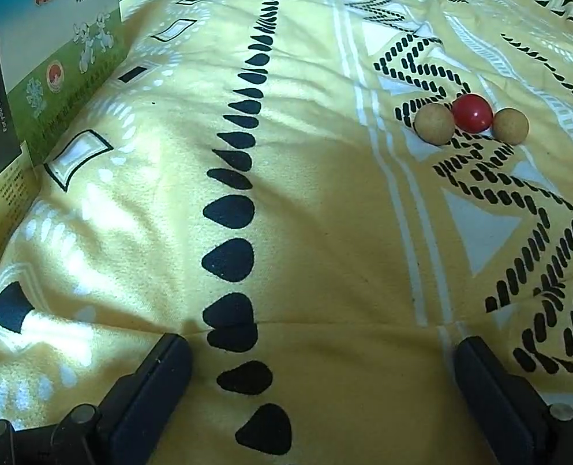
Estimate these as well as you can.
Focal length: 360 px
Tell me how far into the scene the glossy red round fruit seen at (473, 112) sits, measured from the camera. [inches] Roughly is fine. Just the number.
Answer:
8
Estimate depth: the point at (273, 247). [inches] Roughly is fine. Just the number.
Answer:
5
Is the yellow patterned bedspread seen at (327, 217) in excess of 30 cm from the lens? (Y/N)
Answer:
N.
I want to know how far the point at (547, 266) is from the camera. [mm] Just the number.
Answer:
113
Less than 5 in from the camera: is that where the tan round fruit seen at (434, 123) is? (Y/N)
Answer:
N.
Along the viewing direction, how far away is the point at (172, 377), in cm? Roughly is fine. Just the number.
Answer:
9
